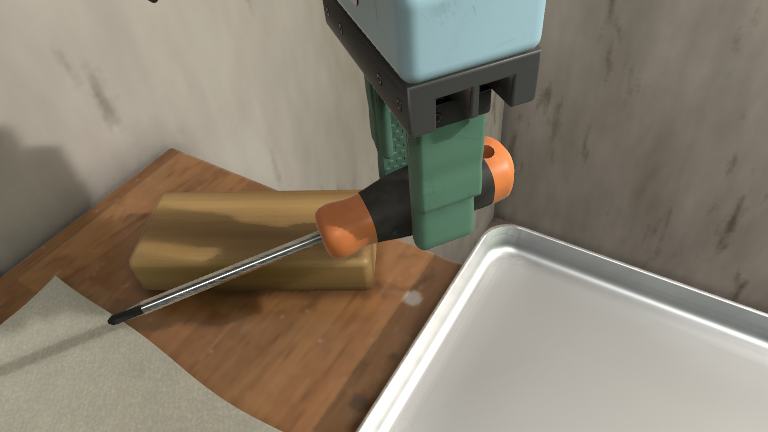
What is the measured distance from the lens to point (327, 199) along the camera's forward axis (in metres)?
0.39

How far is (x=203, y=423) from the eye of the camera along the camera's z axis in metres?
0.31

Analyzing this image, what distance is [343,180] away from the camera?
78.8 cm

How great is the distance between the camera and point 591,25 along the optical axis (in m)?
1.09

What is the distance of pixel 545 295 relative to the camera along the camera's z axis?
13.81 inches

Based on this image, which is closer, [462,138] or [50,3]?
[462,138]

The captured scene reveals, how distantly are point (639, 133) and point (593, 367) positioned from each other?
100.7cm

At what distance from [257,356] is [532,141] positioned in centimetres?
113.6

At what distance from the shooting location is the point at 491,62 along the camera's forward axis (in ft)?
0.58

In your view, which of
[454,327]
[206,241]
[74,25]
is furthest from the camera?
[74,25]

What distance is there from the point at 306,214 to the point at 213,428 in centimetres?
14.4

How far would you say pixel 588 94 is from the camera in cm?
119.1

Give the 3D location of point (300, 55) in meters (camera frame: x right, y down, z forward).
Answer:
(-0.093, -0.178, 0.614)

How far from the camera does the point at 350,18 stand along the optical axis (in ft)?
0.68

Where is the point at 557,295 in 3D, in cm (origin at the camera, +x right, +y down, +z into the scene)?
(11.0, 5.0, 35.0)

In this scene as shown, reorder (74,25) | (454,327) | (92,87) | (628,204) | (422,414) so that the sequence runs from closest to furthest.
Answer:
(422,414), (454,327), (74,25), (92,87), (628,204)

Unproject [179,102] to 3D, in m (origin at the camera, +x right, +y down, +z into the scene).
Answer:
(-0.182, -0.101, 0.492)

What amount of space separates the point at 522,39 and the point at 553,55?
3.569 ft

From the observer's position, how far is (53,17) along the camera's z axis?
1.235 ft

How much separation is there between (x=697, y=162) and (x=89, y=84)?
115.1cm

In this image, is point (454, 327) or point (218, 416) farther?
point (454, 327)

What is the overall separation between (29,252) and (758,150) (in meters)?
1.20
